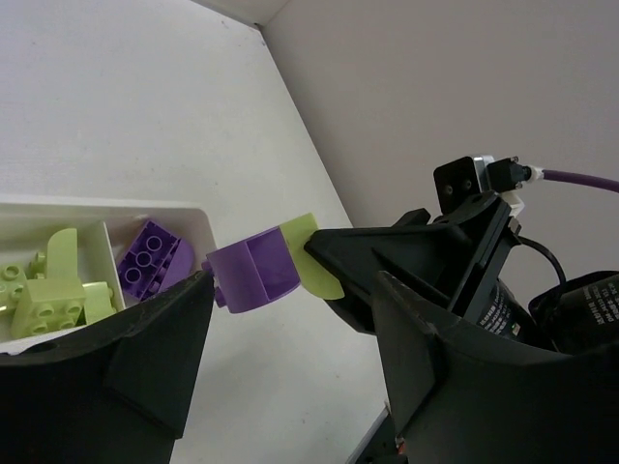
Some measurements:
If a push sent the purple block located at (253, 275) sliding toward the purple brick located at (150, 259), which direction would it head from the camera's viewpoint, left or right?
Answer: left
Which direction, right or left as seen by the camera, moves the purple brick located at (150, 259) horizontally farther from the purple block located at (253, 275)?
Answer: left
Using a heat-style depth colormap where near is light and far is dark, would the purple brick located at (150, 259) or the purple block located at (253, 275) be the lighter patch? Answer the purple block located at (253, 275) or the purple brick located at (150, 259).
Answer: the purple block
